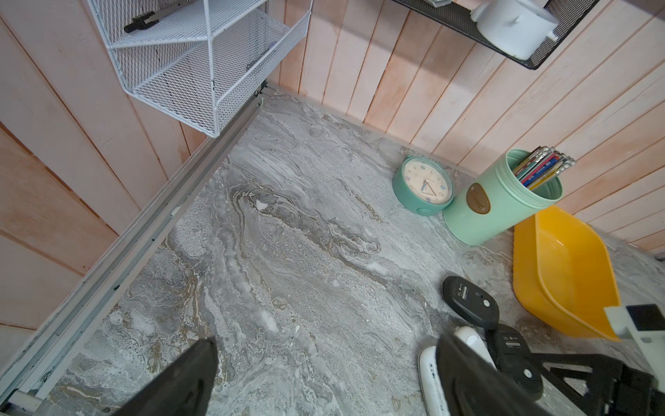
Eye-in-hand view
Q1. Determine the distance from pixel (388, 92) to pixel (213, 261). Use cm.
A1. 49.0

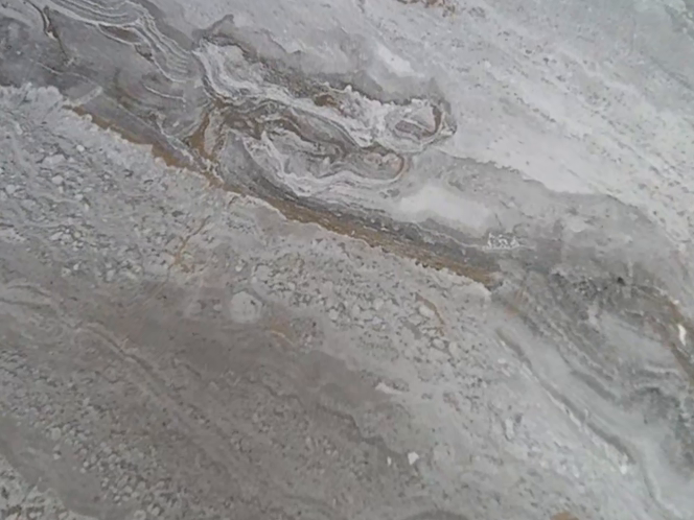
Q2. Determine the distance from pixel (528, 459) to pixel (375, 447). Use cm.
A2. 4.9

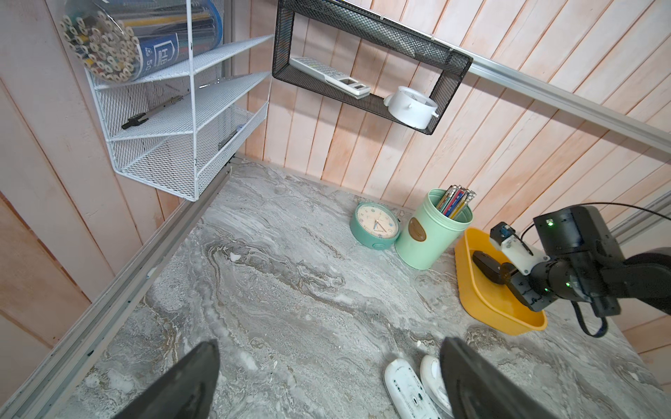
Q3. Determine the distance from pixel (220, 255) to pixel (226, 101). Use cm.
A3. 25.7

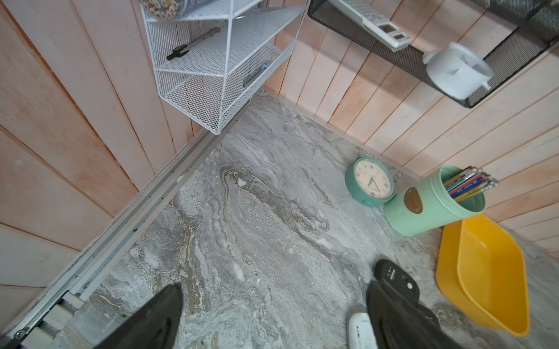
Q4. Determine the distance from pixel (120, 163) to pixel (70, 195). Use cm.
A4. 8.0

